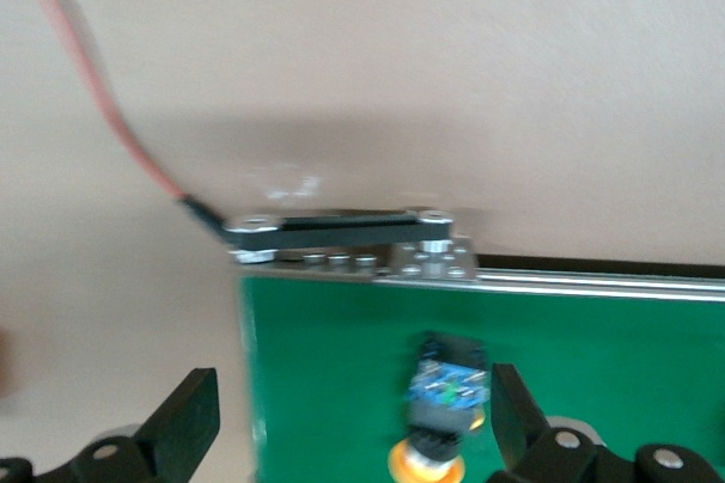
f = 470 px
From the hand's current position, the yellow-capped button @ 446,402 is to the right.
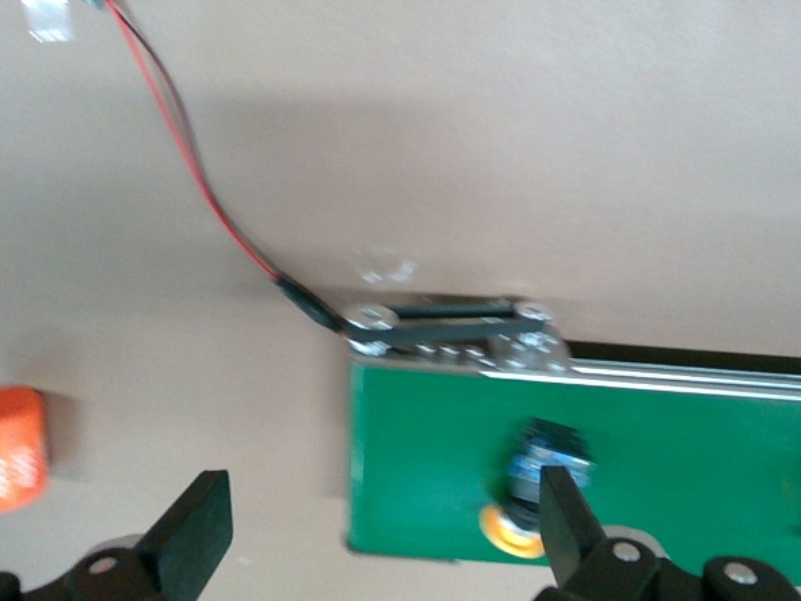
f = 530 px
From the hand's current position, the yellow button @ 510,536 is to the right.
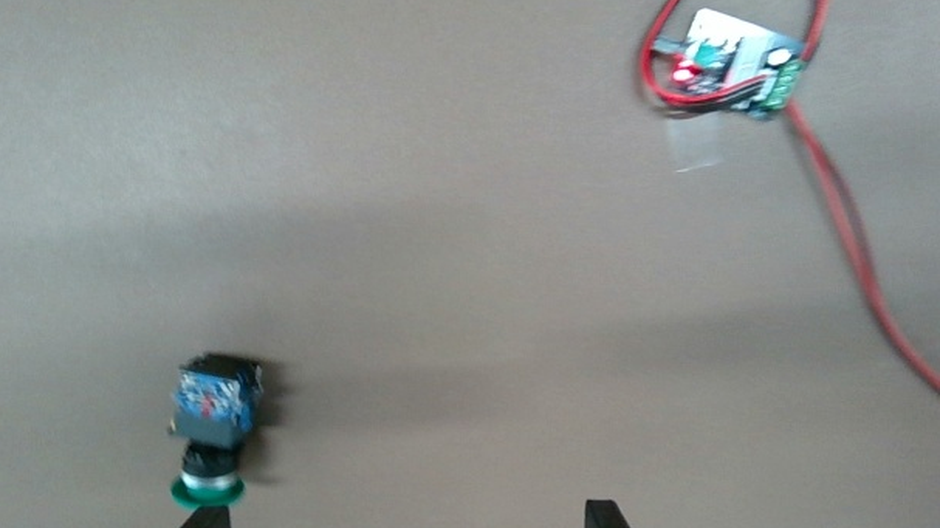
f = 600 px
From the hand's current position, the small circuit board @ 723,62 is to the right.
